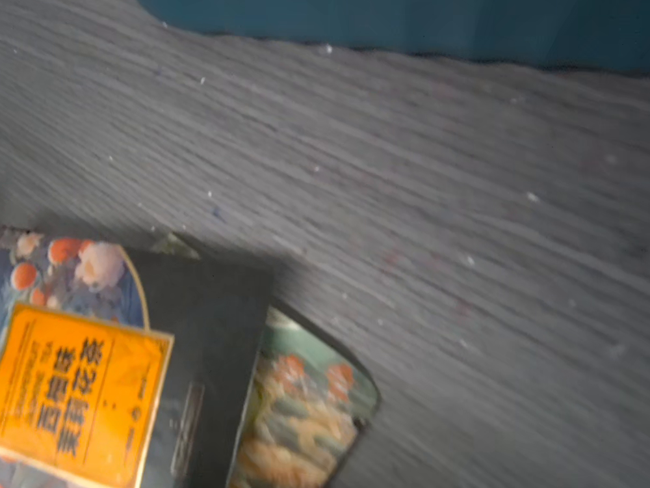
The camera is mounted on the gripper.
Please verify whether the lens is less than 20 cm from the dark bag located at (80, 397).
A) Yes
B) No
A)
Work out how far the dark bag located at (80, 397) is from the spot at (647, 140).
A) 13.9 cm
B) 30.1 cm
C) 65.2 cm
A)
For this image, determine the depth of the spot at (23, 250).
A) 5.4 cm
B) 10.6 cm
B)
